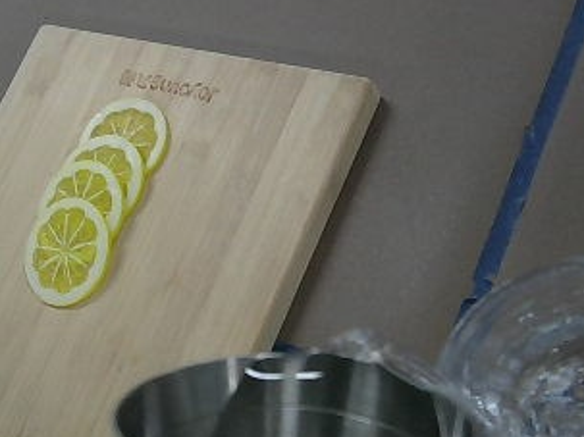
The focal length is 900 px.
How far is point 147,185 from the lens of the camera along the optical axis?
48.4 cm

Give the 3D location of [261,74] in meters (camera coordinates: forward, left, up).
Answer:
(0.485, 0.017, 0.078)

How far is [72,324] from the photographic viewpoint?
0.466 metres

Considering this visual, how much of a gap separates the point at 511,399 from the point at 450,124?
0.262 meters

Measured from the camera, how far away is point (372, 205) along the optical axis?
1.459 feet

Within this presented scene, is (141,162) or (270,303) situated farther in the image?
(141,162)

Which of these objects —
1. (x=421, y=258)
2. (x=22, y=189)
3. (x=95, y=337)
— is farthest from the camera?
(x=22, y=189)

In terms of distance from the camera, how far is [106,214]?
1.561 ft

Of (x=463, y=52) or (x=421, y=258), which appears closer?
(x=421, y=258)

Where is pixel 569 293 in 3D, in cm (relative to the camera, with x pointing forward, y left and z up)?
(19.5, -5.8, -1.6)

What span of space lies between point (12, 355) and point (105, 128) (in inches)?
5.44

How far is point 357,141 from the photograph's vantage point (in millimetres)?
454

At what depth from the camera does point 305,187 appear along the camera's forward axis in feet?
1.462

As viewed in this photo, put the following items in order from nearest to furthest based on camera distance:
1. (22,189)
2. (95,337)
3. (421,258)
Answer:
(421,258) → (95,337) → (22,189)

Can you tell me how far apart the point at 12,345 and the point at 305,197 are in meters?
0.180

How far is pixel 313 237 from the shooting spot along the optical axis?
0.440 m

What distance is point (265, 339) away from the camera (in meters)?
0.425

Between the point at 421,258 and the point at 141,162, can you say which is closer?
the point at 421,258

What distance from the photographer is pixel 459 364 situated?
20.0 cm

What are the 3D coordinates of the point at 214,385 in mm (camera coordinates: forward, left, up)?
(202, 17, -38)

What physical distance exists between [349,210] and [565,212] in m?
0.101

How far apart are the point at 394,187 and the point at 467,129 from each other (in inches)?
1.73

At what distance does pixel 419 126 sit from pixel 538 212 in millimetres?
76
